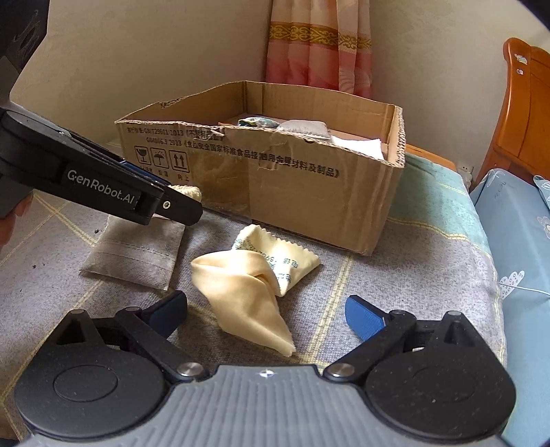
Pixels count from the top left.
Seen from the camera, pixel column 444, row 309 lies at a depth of 14.5cm.
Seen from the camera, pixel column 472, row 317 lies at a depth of 13.3cm.
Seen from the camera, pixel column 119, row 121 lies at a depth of 19.7cm.
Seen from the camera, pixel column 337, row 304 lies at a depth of 15.6cm.
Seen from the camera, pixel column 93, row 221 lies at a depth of 21.1cm.
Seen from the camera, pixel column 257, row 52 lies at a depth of 66.4cm.
